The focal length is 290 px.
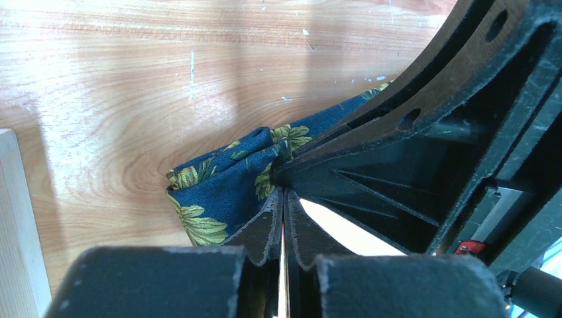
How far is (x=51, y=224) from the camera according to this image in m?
0.126

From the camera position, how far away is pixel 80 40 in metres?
0.116

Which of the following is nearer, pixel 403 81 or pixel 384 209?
pixel 403 81

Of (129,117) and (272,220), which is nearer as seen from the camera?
(272,220)

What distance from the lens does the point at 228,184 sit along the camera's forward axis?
5.19 inches

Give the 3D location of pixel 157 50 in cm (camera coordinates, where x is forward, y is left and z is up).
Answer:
(13.1, 5.9, 5.1)

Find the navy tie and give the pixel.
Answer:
[219, 191]

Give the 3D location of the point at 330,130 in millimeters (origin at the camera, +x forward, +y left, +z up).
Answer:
(136, -21, 15)

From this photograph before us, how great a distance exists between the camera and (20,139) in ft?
0.375

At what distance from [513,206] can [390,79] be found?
142 mm

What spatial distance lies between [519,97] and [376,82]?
14.0 cm

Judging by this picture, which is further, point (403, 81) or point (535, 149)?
point (403, 81)

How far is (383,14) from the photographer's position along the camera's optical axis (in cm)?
19.2

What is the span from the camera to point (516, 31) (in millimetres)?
62

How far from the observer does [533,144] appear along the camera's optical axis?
77 millimetres

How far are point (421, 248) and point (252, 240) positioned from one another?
80 millimetres

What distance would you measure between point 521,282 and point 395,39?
163 mm

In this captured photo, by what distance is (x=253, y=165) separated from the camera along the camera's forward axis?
0.137 metres
